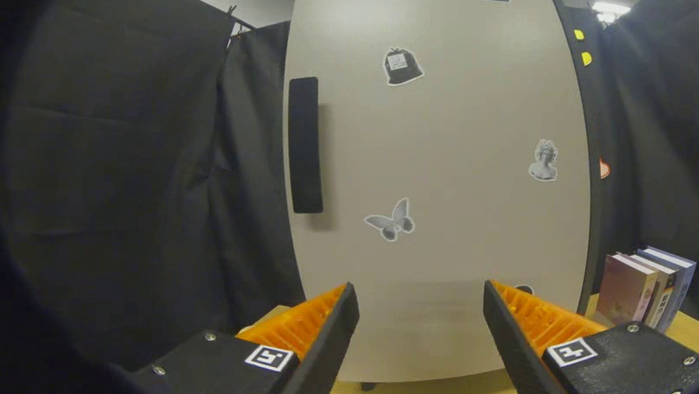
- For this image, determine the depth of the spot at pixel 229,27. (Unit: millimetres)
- about 1158 mm
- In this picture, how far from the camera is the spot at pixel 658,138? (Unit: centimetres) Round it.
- about 53 cm
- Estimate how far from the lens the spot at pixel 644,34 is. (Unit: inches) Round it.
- about 18 in
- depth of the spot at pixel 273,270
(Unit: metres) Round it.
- about 0.98 m
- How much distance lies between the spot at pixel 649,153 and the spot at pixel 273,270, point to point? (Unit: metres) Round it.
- about 1.47 m
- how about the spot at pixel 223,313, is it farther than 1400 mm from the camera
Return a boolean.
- false
